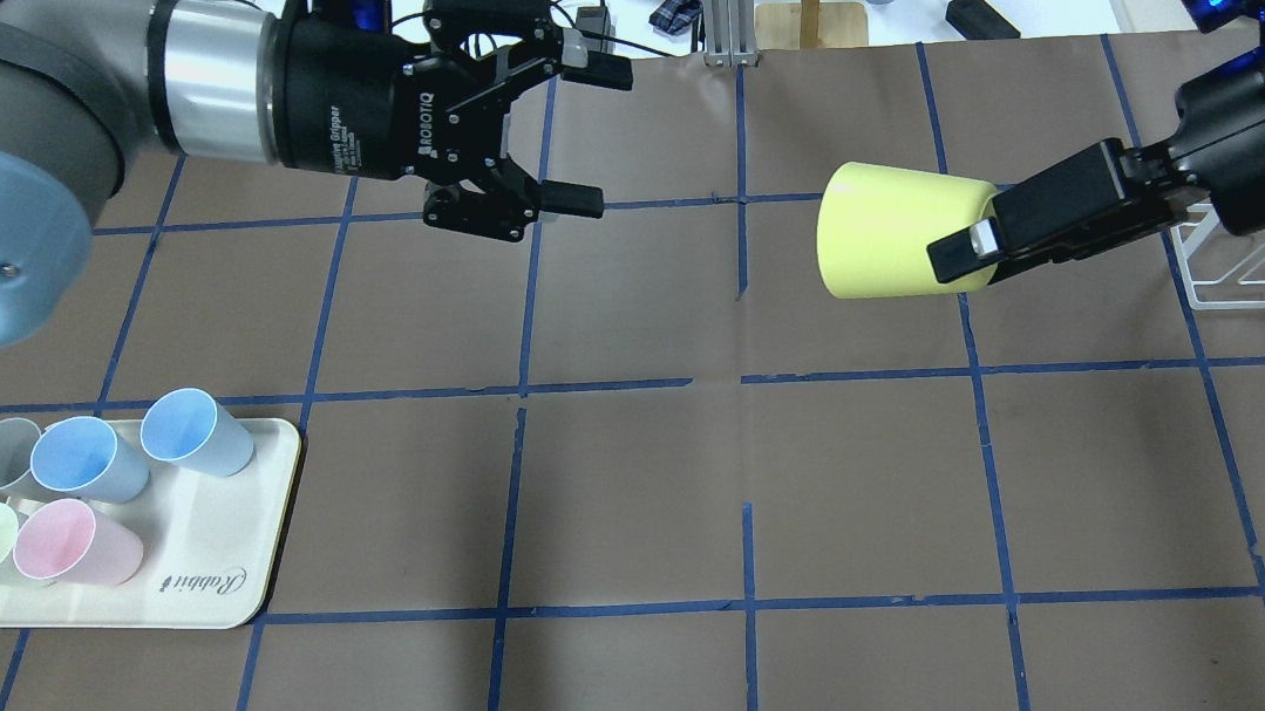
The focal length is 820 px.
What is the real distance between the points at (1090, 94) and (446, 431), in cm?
86.9
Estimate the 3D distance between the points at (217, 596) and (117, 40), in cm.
62.1
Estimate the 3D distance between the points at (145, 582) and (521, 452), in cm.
39.3
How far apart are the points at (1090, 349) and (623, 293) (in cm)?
51.6
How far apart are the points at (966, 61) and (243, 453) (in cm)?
96.8
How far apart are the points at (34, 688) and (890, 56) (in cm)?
117.0
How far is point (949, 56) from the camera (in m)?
1.05
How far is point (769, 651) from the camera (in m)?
0.77
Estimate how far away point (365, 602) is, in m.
0.80
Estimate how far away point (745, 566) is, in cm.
80.0
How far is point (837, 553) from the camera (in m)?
0.80
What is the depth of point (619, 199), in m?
0.99
